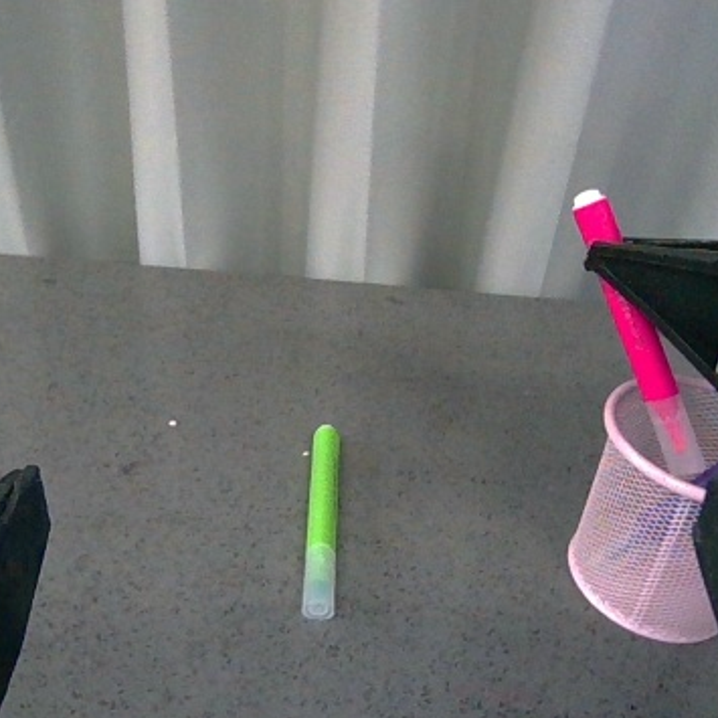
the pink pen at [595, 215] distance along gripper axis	22.2 cm
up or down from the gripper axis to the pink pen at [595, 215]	down
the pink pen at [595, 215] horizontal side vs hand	right
